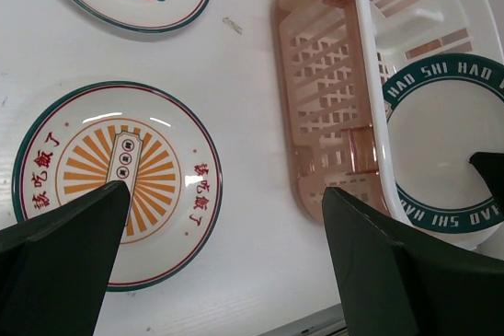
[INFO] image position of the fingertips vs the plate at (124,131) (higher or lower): lower
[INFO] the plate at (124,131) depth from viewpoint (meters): 0.364
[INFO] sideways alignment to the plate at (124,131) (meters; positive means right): -0.110
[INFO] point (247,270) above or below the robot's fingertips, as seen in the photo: below
